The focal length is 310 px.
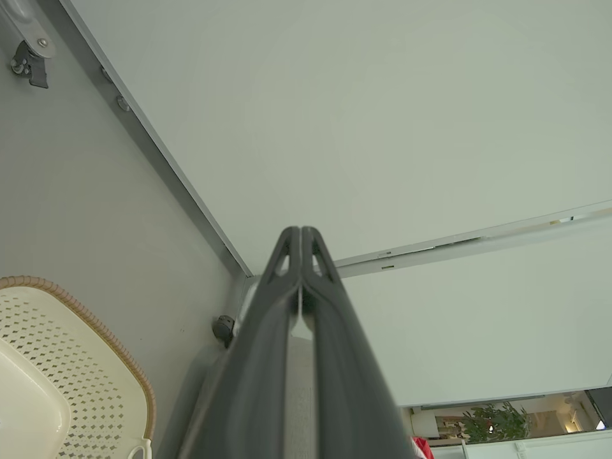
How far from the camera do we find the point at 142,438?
41.0 cm

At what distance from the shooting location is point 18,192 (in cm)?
44.9

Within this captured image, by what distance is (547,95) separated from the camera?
594mm

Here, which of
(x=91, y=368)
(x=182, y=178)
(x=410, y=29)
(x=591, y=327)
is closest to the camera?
(x=91, y=368)

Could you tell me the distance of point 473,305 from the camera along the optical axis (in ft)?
3.291

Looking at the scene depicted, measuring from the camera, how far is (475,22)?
521mm

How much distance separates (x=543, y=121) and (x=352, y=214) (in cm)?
43.5

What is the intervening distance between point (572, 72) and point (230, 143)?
2.210 ft

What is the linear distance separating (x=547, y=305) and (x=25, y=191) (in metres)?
1.334

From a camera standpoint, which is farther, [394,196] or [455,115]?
[394,196]

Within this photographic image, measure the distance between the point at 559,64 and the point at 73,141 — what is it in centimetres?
90.6

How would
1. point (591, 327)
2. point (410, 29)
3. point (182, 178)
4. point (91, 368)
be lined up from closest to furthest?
point (91, 368) → point (410, 29) → point (182, 178) → point (591, 327)

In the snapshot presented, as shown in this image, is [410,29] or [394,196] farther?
[394,196]

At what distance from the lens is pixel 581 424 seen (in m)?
3.747

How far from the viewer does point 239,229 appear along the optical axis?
0.851m

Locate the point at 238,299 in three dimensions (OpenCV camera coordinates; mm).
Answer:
(-214, 226, 998)

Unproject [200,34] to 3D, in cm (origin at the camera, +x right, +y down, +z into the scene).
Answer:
(-19.2, -35.6, 54.6)

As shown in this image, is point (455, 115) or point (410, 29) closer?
point (410, 29)

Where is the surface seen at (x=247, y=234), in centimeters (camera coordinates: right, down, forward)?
(-16.0, 1.6, 86.3)

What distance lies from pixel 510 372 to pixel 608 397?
154.80 inches

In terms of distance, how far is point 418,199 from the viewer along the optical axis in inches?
30.13

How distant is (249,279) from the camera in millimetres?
957

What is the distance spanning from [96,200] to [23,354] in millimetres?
293
